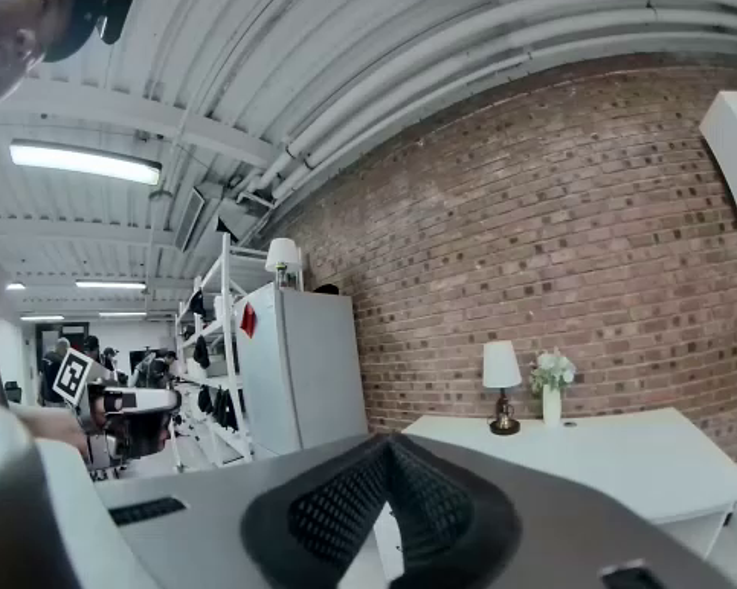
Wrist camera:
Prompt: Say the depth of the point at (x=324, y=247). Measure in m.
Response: It's roughly 1.788 meters from the lens.

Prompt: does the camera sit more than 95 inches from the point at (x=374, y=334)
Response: no

